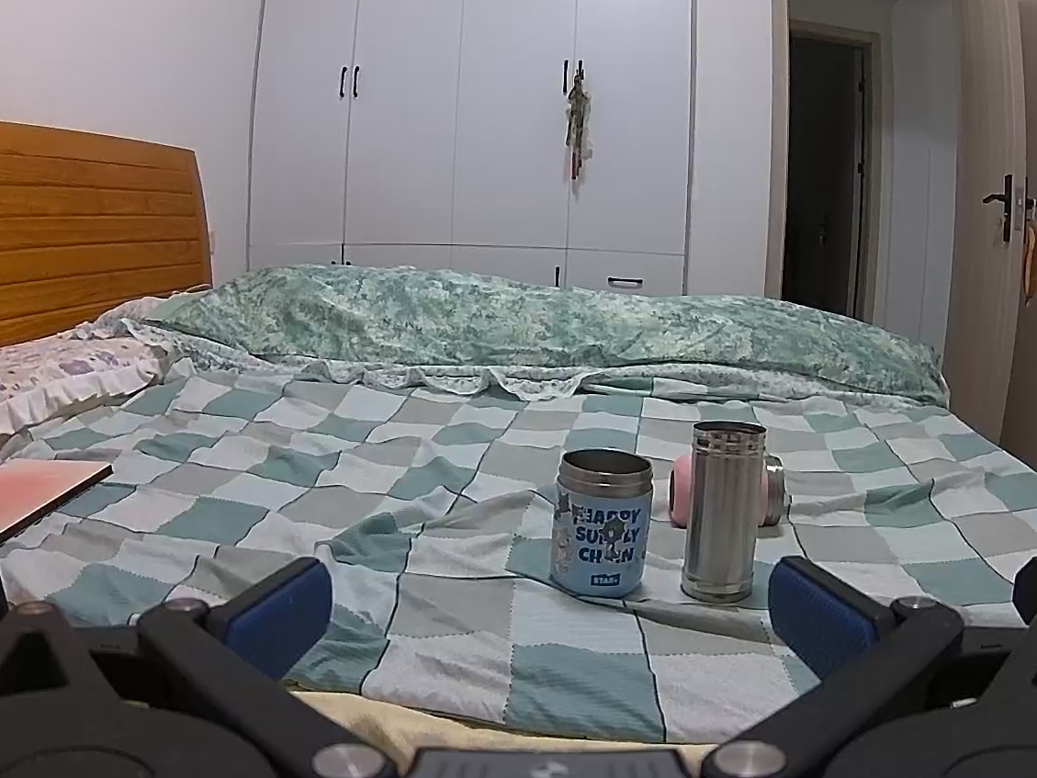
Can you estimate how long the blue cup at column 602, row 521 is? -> ~130 mm.
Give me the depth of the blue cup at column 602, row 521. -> ~537 mm.
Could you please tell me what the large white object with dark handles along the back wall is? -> It is a white built-in wardrobe.
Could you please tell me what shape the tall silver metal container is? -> It is cylindrical.
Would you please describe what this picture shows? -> The picture shows a bedroom where a blue printed container, a shiny metal container and a pink item with a metallic end rest on a checkered bedspread, with gripper jaws in the foreground and a white wardrobe behind.
